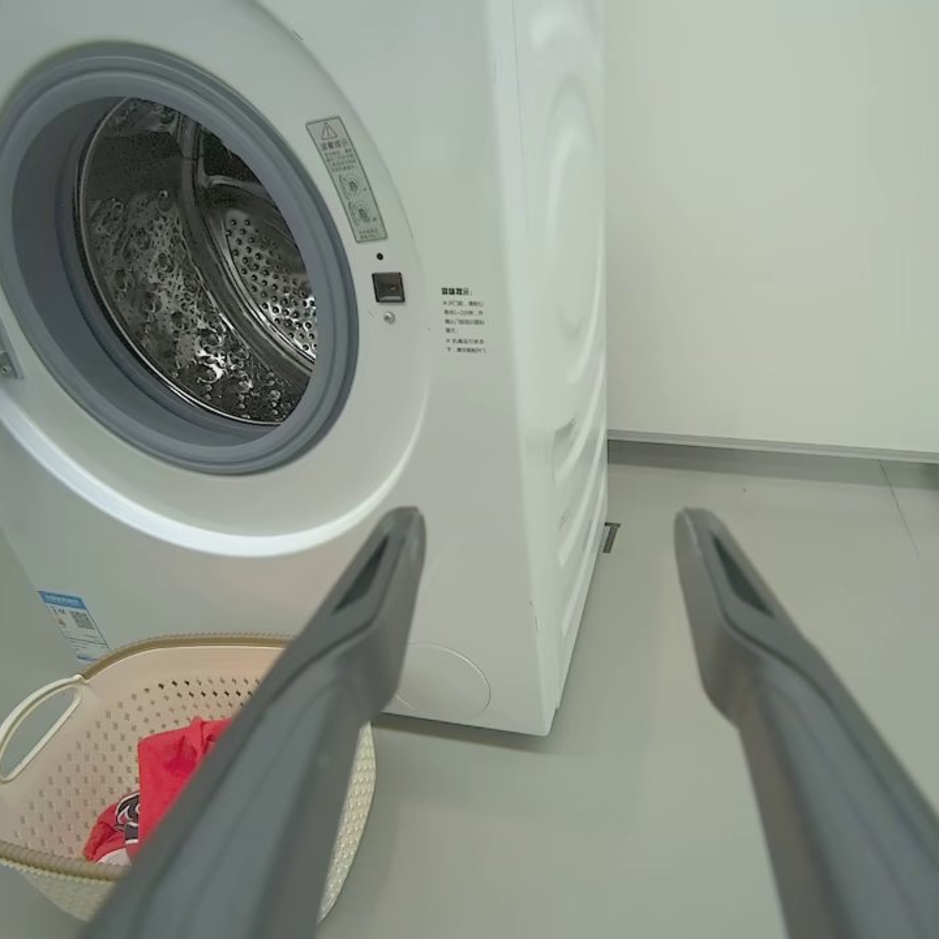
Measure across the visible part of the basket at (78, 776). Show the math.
Real size ~ 23.5 cm
Endpoints: (13, 868), (179, 636)
Apparent size = sqrt((179 - 13)**2 + (868 - 636)**2) = 285 px
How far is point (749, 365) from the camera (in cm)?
103.3
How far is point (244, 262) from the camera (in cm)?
84.0
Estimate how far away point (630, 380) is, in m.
1.10
